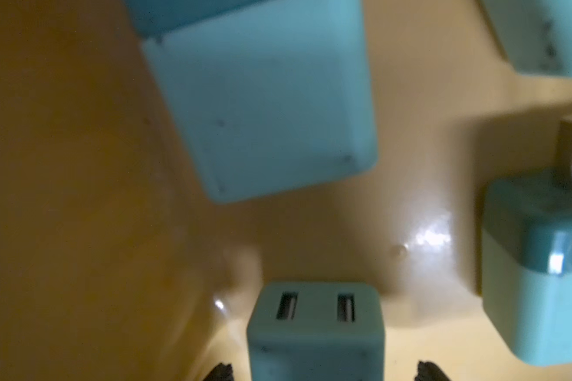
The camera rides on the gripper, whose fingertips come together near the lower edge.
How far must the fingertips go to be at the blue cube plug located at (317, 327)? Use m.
0.023 m in a straight line.
